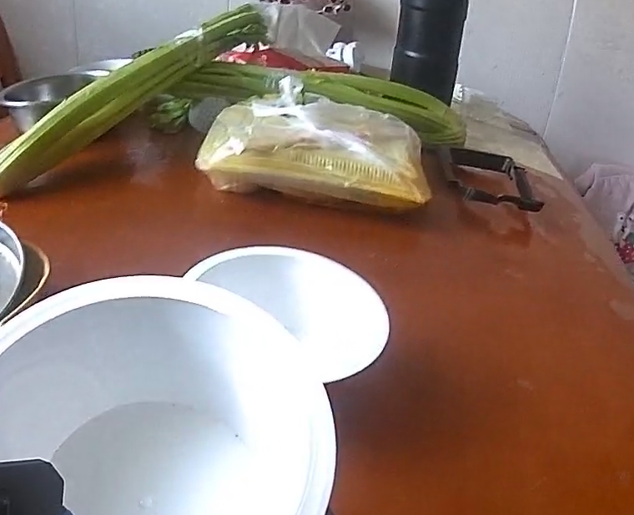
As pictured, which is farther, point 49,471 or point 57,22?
point 57,22

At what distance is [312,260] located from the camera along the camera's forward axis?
11.65 inches

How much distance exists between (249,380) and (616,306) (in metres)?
0.444

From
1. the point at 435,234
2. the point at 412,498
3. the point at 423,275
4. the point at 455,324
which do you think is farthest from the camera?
the point at 435,234

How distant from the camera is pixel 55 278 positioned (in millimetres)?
334

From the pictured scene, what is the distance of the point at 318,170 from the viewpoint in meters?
0.449

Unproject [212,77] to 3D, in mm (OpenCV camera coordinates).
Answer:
(-112, -220, 582)

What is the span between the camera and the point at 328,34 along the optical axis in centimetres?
74.4

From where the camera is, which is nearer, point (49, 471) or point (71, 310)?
point (49, 471)

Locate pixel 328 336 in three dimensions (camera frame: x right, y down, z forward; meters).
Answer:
(0.007, 0.046, 0.297)

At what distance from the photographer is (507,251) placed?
48.2 cm

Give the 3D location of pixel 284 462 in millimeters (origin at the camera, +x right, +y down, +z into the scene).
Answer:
(-8, 54, 128)

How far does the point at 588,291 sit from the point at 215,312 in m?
0.436

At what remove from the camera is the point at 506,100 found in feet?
3.811

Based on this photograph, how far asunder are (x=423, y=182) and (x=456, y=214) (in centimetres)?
7.1

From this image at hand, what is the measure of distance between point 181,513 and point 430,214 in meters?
0.426

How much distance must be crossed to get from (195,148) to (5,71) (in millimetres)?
960

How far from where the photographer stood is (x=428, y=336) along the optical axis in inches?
13.58

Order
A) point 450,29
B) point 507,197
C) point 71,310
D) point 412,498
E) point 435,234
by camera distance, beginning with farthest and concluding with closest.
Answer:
1. point 450,29
2. point 507,197
3. point 435,234
4. point 412,498
5. point 71,310

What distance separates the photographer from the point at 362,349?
24.9 cm

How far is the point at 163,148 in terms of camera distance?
55.9cm

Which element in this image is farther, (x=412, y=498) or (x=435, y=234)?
(x=435, y=234)

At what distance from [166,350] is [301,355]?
1.82 inches
